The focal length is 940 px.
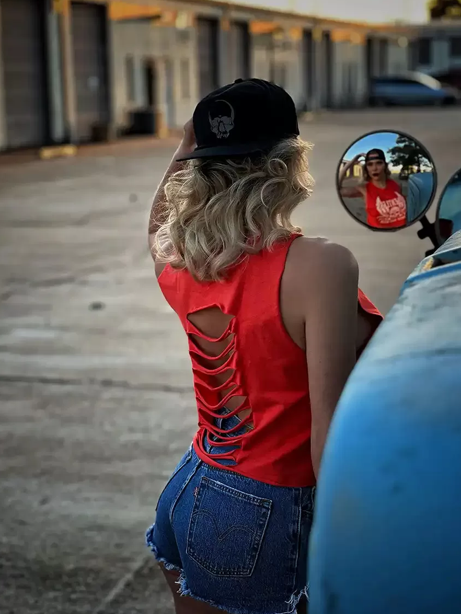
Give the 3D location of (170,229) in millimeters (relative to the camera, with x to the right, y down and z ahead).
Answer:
(-134, -173, 2116)

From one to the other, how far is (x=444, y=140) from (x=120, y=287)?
51.8 feet

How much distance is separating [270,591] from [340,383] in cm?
48

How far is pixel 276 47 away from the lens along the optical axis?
1674 inches

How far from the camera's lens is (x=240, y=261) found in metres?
1.97

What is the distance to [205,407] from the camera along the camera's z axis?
6.87 feet

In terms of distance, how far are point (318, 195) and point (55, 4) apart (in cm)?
1401

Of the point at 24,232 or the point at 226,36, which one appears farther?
the point at 226,36

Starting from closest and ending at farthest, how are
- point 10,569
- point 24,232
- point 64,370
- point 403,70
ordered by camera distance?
point 10,569
point 64,370
point 24,232
point 403,70

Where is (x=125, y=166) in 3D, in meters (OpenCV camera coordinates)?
(-2.27, -3.05, 20.45)

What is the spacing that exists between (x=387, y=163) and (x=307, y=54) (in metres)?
45.8

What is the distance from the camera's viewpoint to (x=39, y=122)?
26818 millimetres

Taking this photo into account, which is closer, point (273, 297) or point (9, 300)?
point (273, 297)

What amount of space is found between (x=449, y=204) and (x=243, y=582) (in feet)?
3.44

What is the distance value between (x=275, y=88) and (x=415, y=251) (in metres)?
8.75

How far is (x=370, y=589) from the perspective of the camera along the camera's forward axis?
41.9 inches

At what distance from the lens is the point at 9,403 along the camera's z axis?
232 inches

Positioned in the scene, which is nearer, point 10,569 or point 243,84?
point 243,84

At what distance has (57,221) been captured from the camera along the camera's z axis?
43.1 feet

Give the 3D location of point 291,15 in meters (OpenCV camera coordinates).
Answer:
(2.72, -13.01, 42.13)

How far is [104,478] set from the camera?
15.5 ft

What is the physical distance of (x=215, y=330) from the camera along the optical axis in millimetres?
2049

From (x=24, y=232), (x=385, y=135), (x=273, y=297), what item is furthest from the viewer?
(x=24, y=232)
